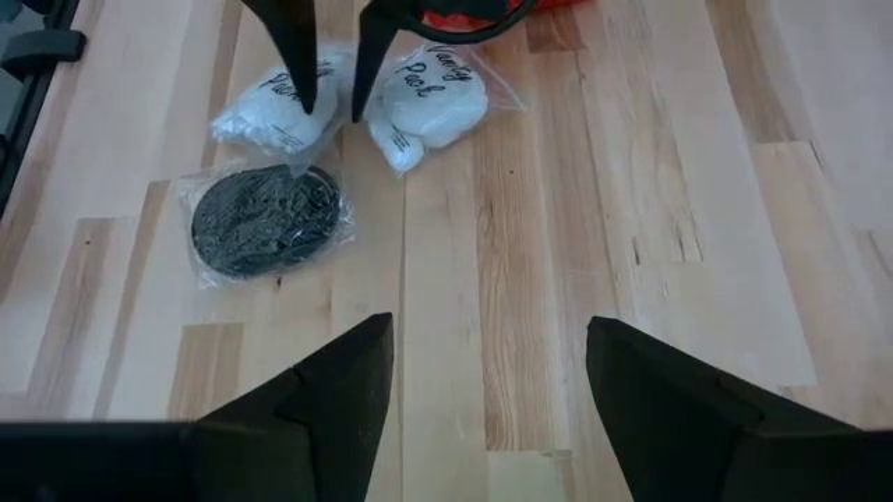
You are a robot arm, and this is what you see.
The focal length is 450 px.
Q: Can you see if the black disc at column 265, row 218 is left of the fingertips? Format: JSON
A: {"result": true}
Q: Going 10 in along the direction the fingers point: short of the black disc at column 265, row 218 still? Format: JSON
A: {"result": false}
